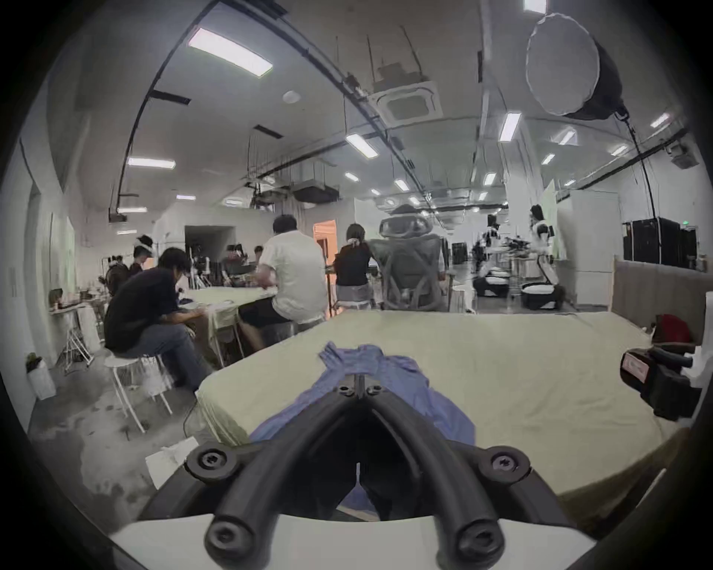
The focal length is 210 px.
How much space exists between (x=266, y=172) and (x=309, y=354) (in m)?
6.51

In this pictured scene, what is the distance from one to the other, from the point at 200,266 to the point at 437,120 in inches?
303.71

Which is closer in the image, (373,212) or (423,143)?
(423,143)

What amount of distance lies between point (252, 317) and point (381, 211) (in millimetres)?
7460

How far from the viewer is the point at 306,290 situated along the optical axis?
1.43 m

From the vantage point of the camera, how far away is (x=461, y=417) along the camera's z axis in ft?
1.30

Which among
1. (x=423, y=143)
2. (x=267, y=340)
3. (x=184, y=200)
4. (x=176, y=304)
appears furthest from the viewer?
(x=423, y=143)

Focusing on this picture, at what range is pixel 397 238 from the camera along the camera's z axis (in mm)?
1346

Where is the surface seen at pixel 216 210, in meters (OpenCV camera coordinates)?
(-4.621, -2.462, 5.685)

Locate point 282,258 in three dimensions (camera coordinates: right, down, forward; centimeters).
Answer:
(-48.9, -17.8, 133.2)

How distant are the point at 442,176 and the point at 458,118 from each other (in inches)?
105.67

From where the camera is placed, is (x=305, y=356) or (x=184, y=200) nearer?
(x=305, y=356)

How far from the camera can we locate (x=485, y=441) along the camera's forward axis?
0.31m

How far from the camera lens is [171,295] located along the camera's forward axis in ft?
3.25

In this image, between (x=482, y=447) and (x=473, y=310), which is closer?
(x=482, y=447)

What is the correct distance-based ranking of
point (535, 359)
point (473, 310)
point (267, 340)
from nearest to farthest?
point (535, 359) → point (267, 340) → point (473, 310)

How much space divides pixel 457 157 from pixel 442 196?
1.64m

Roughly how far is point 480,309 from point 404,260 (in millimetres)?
2103

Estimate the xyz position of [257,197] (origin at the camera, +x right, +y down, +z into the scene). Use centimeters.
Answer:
(-354.2, -317.0, 661.6)

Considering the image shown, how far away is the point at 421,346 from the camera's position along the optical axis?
0.85 meters

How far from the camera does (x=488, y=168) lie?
5454 mm

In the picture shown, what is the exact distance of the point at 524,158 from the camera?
3923 mm

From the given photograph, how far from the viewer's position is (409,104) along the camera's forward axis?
2.39 metres
